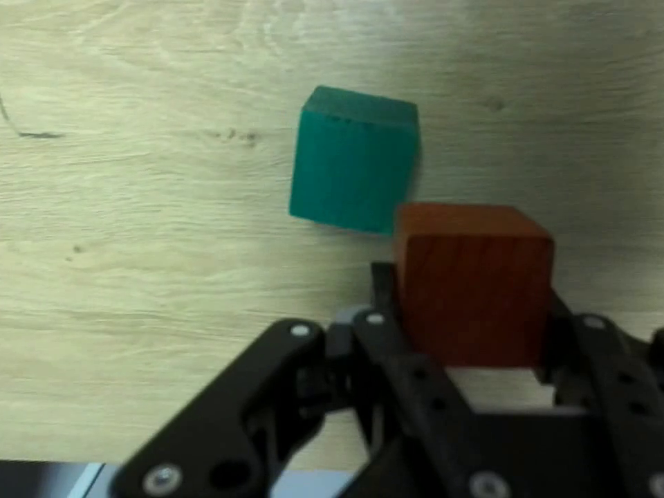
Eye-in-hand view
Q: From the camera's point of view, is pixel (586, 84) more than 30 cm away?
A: no
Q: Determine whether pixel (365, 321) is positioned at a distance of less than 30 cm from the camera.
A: yes
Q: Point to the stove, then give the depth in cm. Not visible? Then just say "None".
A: None
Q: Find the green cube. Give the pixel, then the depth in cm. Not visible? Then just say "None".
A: (353, 167), 21.7 cm
